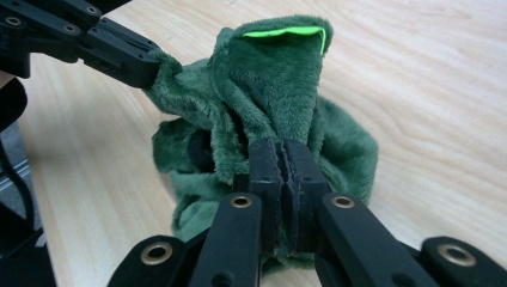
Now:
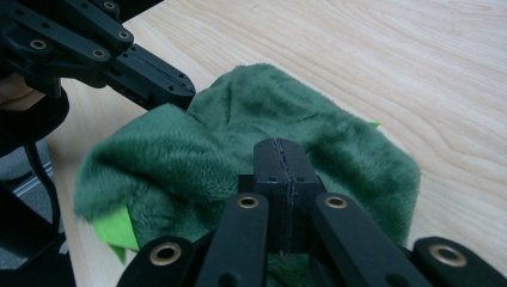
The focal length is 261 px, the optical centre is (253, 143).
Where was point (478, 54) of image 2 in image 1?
[432, 50]
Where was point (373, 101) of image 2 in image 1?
[338, 92]
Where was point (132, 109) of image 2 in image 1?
[109, 102]
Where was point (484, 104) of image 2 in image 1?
[434, 95]
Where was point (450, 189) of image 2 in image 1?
[401, 169]
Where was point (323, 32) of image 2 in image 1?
hidden
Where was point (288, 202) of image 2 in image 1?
moved
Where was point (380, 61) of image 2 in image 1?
[346, 56]
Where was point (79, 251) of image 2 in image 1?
[56, 238]
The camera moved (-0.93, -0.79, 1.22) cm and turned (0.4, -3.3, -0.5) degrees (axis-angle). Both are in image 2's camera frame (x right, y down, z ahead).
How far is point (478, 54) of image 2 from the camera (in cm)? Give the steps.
Same point in image 1: (432, 50)
Lens distortion: small
With the camera's turn undone = (432, 50) rotated by (-0.4, 3.3, 0.5) degrees = (455, 50)
Disparity in x = 455 - 478 = -23 px
Pixels from centre = 455 - 253 = 202 px
Depth = (focal length · move right - pixels from centre · move ahead) / disparity = (261 · (-0.93) - 202 · 1.22) / (-23) = (-242.73 - 246.44) / (-23) = -489.17 / (-23) = 21.3 cm
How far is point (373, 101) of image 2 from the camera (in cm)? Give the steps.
Same point in image 1: (338, 92)
Lens distortion: small
With the camera's turn undone = (338, 92) rotated by (-0.4, 3.3, 0.5) degrees = (355, 94)
Disparity in x = 355 - 373 = -18 px
Pixels from centre = 355 - 253 = 102 px
Depth = (focal length · move right - pixels from centre · move ahead) / disparity = (261 · (-0.93) - 102 · 1.22) / (-18) = (-242.73 - 124.44) / (-18) = -367.17 / (-18) = 20.4 cm
